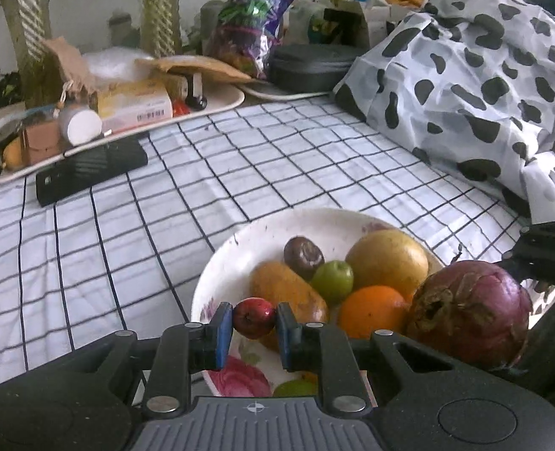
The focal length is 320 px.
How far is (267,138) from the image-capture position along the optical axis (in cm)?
41.8

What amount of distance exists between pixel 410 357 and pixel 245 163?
32.4cm

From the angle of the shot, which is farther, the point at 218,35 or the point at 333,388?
the point at 218,35

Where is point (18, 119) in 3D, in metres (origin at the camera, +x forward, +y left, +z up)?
(0.347, 0.399, 0.174)

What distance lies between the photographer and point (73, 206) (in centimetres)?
29.6

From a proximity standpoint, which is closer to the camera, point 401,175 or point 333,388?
point 333,388

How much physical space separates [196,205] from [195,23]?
0.775m

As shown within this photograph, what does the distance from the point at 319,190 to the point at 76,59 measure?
418mm

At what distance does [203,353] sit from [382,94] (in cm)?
48.7

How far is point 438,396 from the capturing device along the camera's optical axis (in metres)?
0.054

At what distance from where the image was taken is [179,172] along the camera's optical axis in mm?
350

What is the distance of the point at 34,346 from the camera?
181mm

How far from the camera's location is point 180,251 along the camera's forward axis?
0.269 m

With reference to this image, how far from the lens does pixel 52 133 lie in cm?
32.7

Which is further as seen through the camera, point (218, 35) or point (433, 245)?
point (218, 35)

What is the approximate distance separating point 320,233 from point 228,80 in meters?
0.347

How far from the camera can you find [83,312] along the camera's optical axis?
0.697 feet

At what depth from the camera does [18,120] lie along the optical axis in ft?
1.108

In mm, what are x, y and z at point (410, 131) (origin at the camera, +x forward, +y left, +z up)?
(432, -202, 142)

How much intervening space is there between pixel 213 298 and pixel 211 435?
169 mm

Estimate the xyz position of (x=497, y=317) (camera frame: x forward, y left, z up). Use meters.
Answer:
(0.114, -0.101, -0.040)

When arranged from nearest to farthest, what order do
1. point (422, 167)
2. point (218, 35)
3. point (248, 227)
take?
point (248, 227)
point (422, 167)
point (218, 35)

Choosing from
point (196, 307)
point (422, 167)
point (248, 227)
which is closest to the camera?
point (196, 307)
